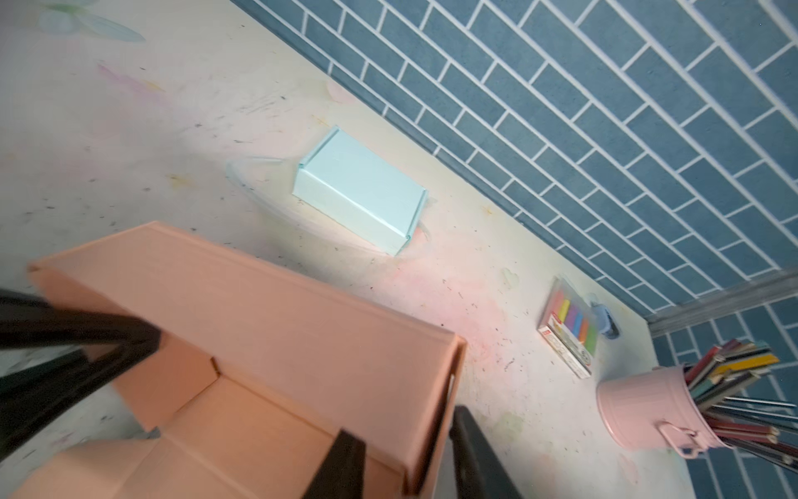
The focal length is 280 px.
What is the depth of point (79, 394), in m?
0.112
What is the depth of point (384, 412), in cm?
7.4
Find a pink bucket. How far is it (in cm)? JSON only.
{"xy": [652, 416], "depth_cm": 37.3}
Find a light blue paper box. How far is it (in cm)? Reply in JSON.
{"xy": [347, 182], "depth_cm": 34.6}
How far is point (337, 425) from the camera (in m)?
0.070
